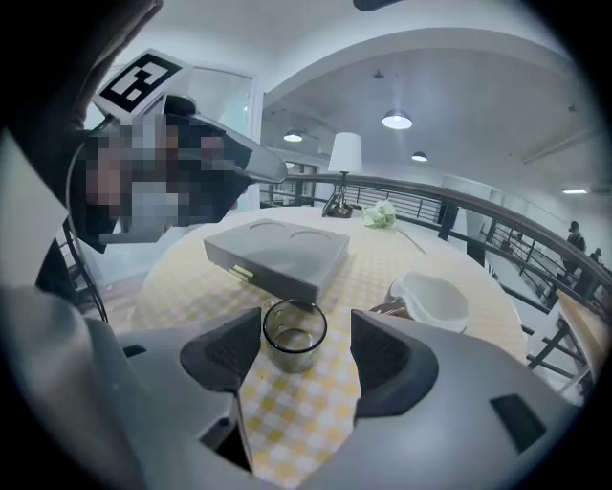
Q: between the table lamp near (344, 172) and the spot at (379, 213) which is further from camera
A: the table lamp near (344, 172)
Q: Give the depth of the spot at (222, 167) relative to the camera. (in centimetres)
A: about 10.4 cm
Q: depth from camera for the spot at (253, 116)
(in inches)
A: about 51.6 in
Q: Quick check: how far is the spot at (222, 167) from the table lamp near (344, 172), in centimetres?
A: about 60.0 cm
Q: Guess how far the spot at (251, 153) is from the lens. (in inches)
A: about 4.5 in
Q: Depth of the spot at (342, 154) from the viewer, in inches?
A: about 21.5 in
